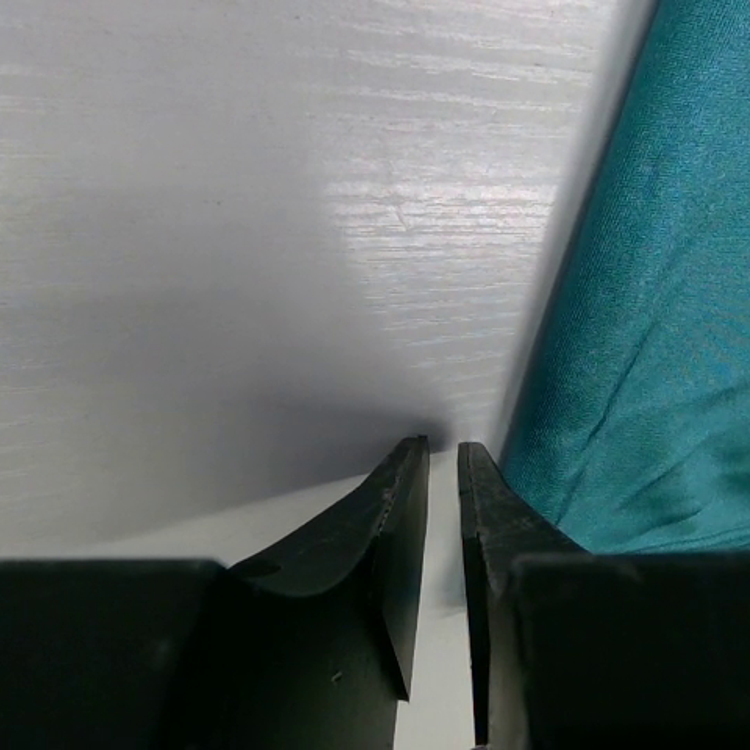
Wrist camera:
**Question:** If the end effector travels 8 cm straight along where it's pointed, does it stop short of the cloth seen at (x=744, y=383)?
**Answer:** no

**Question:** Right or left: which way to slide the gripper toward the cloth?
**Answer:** right

